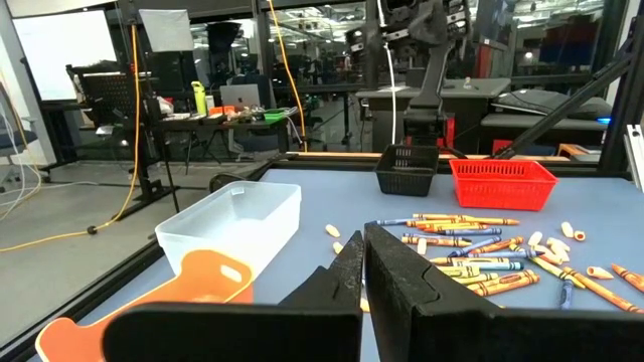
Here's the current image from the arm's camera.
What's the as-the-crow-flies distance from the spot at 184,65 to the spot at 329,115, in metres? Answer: The distance is about 1.633 m.
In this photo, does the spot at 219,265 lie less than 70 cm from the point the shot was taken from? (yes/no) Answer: Yes.
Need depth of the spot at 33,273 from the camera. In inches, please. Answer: Depth: 75.8 in.
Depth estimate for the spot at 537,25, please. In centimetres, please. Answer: That's 288.3 cm.
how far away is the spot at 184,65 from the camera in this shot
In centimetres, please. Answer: The camera is 345.8 cm from the spot at 184,65.
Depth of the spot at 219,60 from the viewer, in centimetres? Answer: It's 353.4 cm away.
